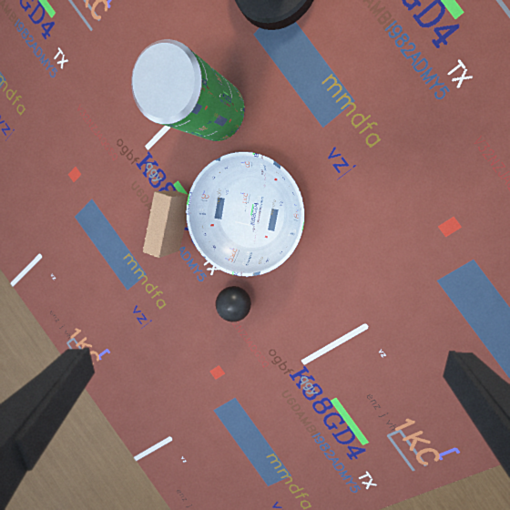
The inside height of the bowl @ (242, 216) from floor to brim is 1.2 in.
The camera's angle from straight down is 19°.
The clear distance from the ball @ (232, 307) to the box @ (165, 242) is 3.0 in.
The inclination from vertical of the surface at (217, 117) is 0°.
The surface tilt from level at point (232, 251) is 39°.
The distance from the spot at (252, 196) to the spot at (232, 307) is 5.1 in.
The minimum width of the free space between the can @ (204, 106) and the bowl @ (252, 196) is 0.9 in.
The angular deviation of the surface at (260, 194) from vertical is 90°.
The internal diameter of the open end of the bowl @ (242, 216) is 5.0 in.
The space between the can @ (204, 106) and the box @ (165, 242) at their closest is 2.7 in.
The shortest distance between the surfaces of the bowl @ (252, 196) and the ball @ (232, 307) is 0.9 in.
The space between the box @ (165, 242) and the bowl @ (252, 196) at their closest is 0.5 in.
